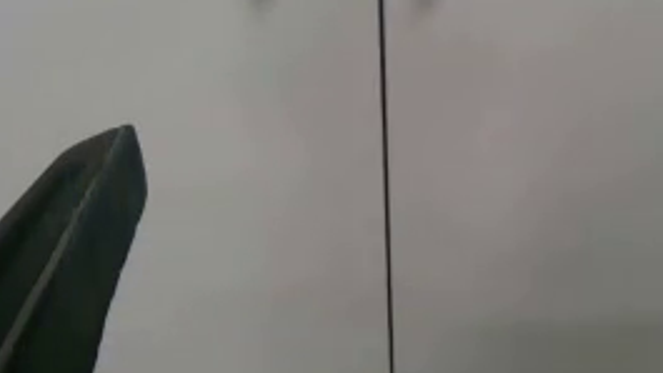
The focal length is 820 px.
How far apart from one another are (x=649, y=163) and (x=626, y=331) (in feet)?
0.571

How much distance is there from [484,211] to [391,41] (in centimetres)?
13.9

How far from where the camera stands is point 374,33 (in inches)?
15.74

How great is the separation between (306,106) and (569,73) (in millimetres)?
139

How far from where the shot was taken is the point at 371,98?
42.8cm

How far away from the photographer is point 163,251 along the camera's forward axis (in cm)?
52.8

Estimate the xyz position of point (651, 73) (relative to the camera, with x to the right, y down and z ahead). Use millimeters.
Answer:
(167, -59, 406)

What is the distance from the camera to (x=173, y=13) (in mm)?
396

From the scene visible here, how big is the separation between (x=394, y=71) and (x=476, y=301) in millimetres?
208

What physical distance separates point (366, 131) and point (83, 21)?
15.5cm

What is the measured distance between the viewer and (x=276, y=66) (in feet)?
1.366

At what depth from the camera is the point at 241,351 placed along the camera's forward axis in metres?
0.610

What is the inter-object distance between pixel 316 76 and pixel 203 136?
0.252 ft

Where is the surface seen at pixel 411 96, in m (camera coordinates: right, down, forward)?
(0.043, -0.048, 0.424)

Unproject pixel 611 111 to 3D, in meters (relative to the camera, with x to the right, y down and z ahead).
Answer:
(0.152, -0.041, 0.426)

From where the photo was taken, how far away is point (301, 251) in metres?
0.523

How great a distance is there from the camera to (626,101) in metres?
0.420

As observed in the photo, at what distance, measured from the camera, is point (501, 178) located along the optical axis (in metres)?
0.466
